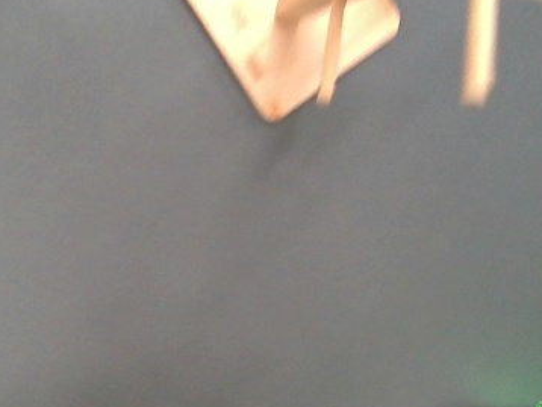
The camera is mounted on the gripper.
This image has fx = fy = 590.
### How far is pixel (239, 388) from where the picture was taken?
62.2 cm.

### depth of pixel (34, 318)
54.9 cm.

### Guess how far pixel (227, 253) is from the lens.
59.4 cm.

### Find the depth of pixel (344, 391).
65.7 cm.

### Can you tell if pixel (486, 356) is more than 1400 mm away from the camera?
No.

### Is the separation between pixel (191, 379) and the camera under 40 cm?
No.

